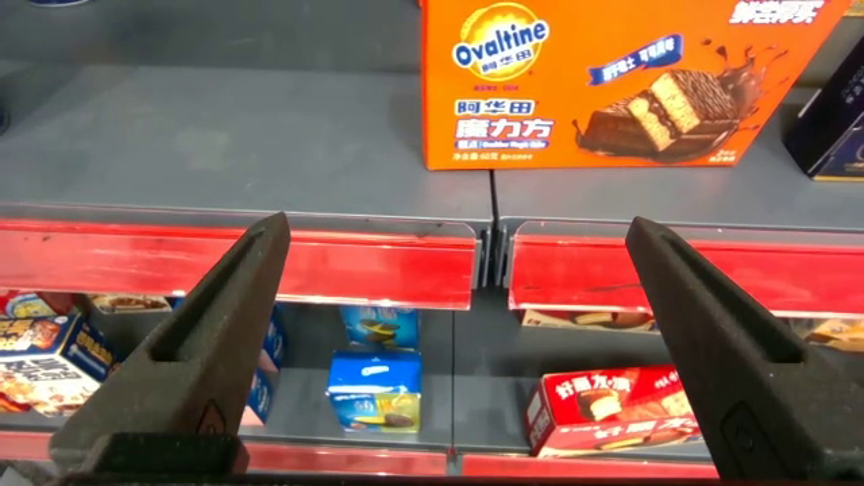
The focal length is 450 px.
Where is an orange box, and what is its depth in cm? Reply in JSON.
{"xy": [625, 83], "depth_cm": 22.7}
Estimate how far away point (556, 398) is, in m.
0.491
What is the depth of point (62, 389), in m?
0.499
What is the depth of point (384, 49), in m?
0.344
